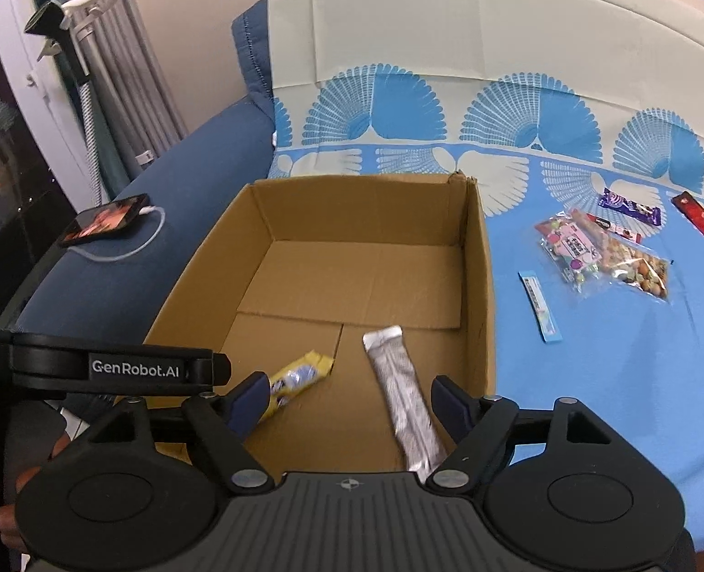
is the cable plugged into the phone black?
no, the cable is white
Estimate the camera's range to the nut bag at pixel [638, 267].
About 34.7 cm
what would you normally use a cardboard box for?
it's normally used for storing or shipping things.
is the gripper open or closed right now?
it's open
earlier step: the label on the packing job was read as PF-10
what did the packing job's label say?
PF-10
